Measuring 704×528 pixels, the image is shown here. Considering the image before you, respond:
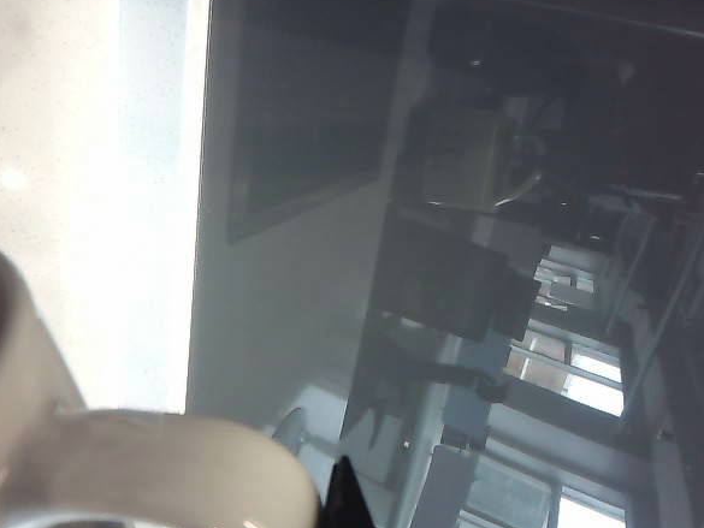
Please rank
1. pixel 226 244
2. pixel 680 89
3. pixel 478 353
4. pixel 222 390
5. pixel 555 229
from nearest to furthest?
pixel 680 89, pixel 555 229, pixel 478 353, pixel 226 244, pixel 222 390

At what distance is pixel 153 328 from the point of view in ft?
1.318

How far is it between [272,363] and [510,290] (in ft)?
0.585

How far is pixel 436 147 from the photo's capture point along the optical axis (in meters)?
0.297

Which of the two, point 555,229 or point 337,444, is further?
point 337,444

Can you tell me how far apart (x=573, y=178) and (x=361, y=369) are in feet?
0.580

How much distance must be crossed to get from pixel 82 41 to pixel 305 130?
13.4 cm

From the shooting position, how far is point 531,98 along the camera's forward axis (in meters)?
0.271

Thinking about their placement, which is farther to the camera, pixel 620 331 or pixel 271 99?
pixel 271 99

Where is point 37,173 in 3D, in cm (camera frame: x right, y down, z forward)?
(-17.9, -5.1, 31.9)

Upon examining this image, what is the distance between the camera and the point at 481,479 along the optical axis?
0.348 metres

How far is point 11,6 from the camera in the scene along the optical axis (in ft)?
0.900

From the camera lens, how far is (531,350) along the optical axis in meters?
0.309

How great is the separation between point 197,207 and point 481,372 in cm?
21.2

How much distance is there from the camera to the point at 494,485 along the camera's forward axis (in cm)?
34.6

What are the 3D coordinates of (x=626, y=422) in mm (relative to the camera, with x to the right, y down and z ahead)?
(151, 88, 299)

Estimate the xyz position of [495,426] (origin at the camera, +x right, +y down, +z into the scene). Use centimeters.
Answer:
(8.8, 9.9, 33.3)

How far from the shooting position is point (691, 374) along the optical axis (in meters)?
0.278

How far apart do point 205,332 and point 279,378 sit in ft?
0.217

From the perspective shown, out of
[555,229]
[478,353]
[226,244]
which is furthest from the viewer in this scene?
[226,244]

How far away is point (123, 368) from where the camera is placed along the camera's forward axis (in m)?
0.429

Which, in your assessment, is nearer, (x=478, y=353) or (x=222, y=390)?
(x=478, y=353)

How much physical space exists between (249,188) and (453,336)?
15.8 centimetres
